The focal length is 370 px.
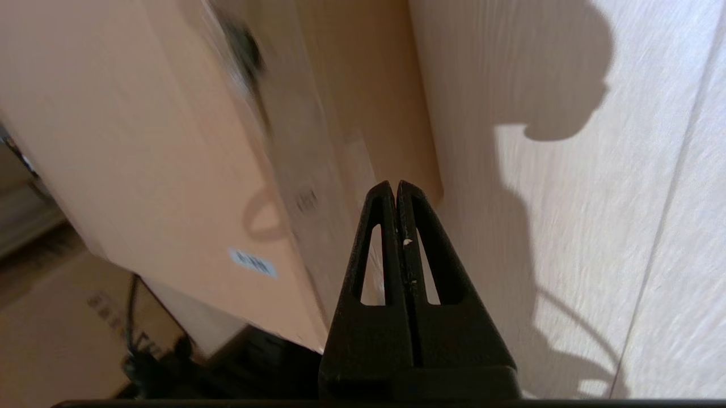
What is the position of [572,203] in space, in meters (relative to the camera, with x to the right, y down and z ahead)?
(0.141, -0.001, 0.247)

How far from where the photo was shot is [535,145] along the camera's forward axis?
238 millimetres

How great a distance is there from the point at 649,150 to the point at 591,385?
24.2cm

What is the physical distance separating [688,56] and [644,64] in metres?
0.02

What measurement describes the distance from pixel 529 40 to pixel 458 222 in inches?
6.04

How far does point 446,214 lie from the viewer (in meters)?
0.31

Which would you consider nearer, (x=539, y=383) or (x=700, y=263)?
(x=700, y=263)

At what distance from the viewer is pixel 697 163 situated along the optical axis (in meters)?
0.20

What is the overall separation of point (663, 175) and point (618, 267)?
77 millimetres

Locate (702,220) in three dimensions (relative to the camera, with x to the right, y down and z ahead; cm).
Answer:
(19.7, 0.9, 21.0)

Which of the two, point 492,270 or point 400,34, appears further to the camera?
point 492,270

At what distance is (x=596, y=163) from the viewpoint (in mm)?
223

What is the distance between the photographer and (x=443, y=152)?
0.28 meters

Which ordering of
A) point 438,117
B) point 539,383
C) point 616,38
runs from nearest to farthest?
1. point 616,38
2. point 438,117
3. point 539,383

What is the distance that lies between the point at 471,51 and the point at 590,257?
0.555ft

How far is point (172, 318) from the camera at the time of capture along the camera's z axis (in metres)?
1.05

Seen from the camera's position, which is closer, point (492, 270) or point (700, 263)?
point (700, 263)

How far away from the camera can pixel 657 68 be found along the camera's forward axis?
18.2 centimetres

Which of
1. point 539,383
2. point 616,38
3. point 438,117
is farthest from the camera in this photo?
point 539,383

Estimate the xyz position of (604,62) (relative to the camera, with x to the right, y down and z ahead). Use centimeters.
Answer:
(12.8, -7.6, 19.3)

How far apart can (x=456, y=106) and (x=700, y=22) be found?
126mm

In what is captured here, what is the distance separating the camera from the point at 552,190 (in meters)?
0.25

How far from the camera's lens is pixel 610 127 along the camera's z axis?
20.9 cm
